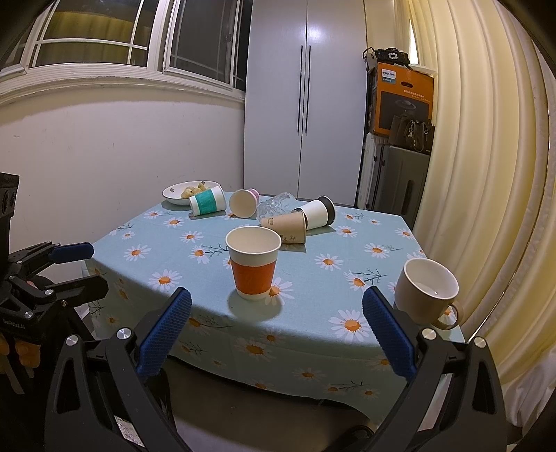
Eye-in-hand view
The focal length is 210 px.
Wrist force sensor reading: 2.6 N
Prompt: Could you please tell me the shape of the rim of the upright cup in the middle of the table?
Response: Round

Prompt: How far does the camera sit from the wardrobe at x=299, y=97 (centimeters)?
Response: 146.3

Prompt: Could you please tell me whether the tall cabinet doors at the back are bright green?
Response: No, the tall cabinet doors are light grey.

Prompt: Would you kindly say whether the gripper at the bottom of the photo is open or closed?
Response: The gripper is open.

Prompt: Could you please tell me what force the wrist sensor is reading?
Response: The wrist force sensor is reading 2.6 N.

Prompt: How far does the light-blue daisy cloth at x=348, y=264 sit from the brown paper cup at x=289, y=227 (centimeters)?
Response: 13.6

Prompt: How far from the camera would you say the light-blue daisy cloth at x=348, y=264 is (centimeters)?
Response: 39.2

